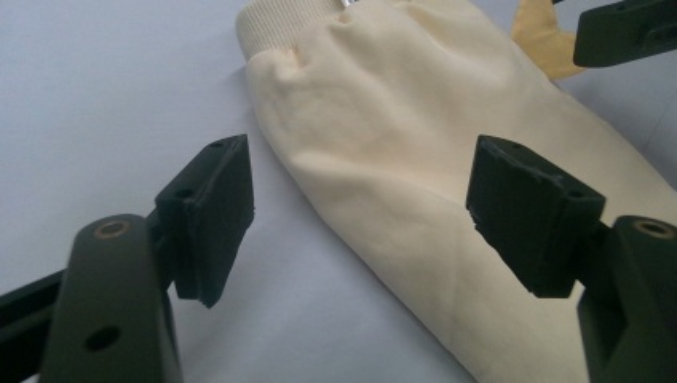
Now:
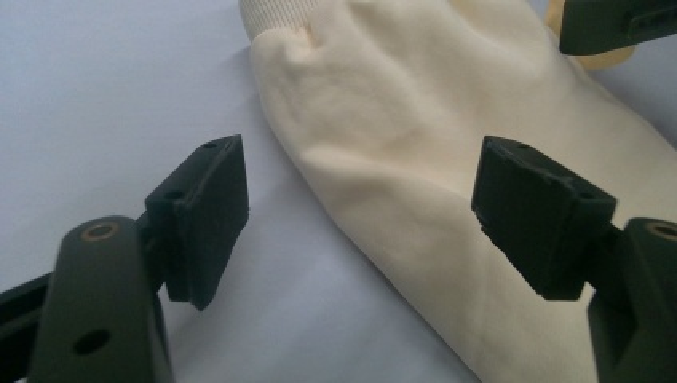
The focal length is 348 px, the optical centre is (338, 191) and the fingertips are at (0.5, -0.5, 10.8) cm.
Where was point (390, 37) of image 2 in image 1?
[367, 56]
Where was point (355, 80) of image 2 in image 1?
[337, 94]
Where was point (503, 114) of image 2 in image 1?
[472, 121]
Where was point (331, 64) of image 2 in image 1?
[315, 81]
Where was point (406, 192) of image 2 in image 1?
[387, 192]
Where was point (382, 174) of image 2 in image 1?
[365, 176]
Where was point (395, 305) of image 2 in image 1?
[377, 293]
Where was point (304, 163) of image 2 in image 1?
[294, 167]
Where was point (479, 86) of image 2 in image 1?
[449, 96]
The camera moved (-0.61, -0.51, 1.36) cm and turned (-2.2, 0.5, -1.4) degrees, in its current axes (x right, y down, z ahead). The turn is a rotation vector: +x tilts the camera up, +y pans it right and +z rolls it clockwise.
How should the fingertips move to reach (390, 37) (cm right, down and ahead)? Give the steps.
Same point in image 1: (367, 56)
Lens distortion: small
With the camera's turn undone = (367, 56) rotated by (2.2, -0.5, 1.4) degrees = (368, 41)
Shift in x = 368 - 390 = -22 px
Pixels from centre = 368 - 338 = 30 px
Depth = (focal length * move right - pixels from centre * move ahead) / shift = (348 * (-0.61) - 30 * 1.36) / (-22) = (-212.28 - 40.8) / (-22) = -253.08 / (-22) = 11.5 cm
Right of the camera = (x - centre x) * depth / focal length = (390 - 338) * 11.5 / 348 = 1.7 cm
Down from the camera = (y - centre y) * depth / focal length = (37 - 191) * 11.5 / 348 = -5.1 cm
From the fingertips = (right, down, depth) - fingertips = (1.7, -5.1, 11.5) - (0.5, -0.5, 10.8) = (1.2, -4.6, 0.7) cm
Between the fingers? no
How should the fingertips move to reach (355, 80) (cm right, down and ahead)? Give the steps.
Same point in image 1: (337, 94)
Lens distortion: small
With the camera's turn undone = (337, 94) rotated by (2.2, -0.5, 1.4) degrees = (336, 79)
Shift in x = 336 - 355 = -19 px
Pixels from centre = 336 - 338 = -2 px
Depth = (focal length * move right - pixels from centre * move ahead) / shift = (348 * (-0.61) - (-2) * 1.36) / (-19) = (-212.28 - (-2.72)) / (-19) = -209.56 / (-19) = 11.0 cm
Right of the camera = (x - centre x) * depth / focal length = (355 - 338) * 11.0 / 348 = 0.5 cm
Down from the camera = (y - centre y) * depth / focal length = (80 - 191) * 11.0 / 348 = -3.5 cm
From the fingertips = (right, down, depth) - fingertips = (0.5, -3.5, 11.0) - (0.5, -0.5, 10.8) = (0.0, -3.0, 0.2) cm
Between the fingers? no
